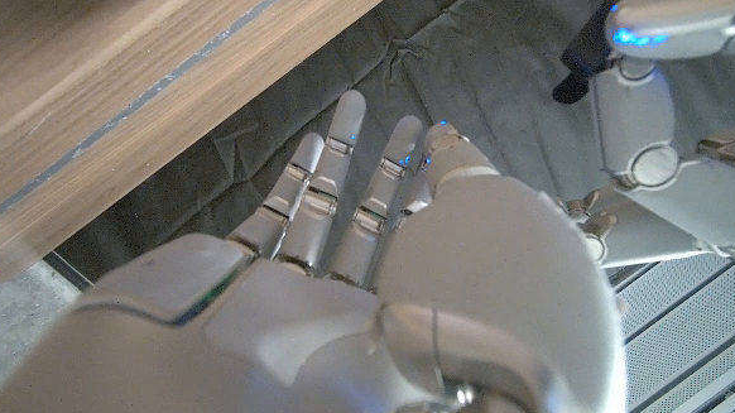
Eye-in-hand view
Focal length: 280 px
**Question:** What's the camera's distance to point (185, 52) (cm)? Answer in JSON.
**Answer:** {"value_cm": 24.8}

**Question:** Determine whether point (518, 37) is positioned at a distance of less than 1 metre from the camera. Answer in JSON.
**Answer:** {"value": true}

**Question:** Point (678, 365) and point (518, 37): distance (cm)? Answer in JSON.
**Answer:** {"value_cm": 130.7}

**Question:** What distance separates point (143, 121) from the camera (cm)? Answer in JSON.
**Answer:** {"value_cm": 30.6}

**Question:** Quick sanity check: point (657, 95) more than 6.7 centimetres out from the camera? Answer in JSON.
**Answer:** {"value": true}

